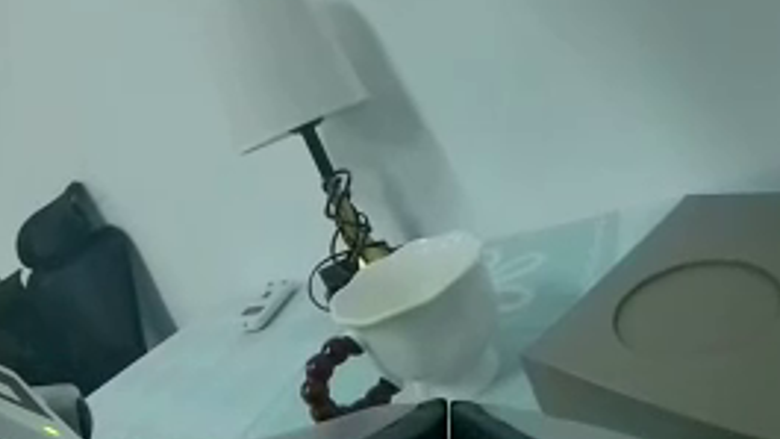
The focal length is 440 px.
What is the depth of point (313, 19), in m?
0.43
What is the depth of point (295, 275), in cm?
68.1
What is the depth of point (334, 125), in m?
0.56
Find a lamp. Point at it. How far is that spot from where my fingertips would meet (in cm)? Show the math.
Where the fingertips would meet: pixel (425, 402), depth ≈ 10.7 cm
Lamp: pixel (286, 78), depth ≈ 40.6 cm
Forward = object depth − fingertip depth = 40.6 − 10.7 = 29.9 cm
Right of the fingertips ≈ -15.3 cm
Down from the fingertips ≈ -16.3 cm
Distance = √(forward² + right² + down²) = √(29.9² + (-15.3)² + (-16.3)²) = 37.3 cm
